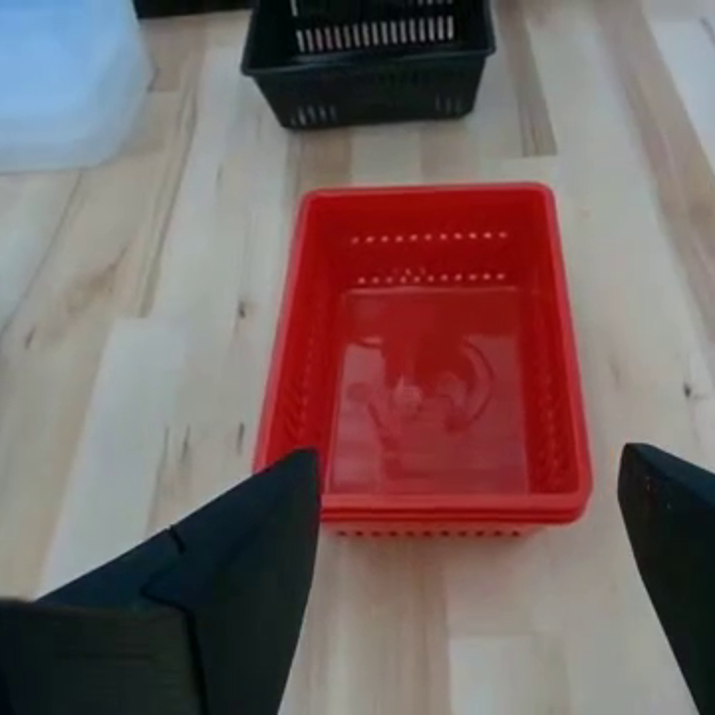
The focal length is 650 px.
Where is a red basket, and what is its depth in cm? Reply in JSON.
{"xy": [424, 386], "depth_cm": 31.6}
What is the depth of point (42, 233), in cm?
40.2
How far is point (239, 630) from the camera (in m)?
0.07
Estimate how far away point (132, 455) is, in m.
0.31
